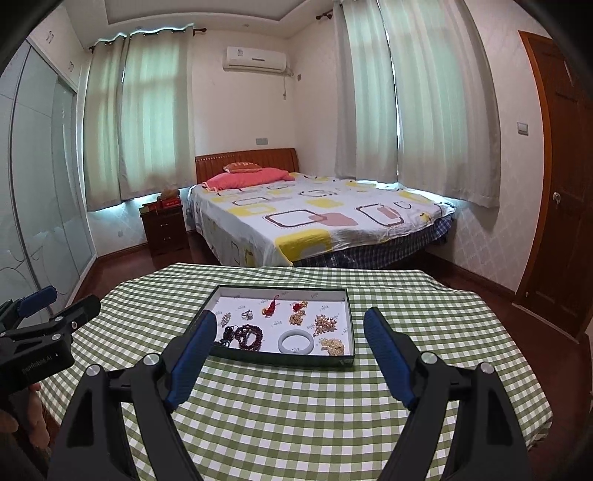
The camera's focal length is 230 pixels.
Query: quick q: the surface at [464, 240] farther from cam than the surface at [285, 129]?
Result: No
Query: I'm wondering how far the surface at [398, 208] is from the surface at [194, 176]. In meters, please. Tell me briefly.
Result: That's roughly 2.10 m.
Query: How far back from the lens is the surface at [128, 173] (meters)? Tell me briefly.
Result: Approximately 1.86 m.
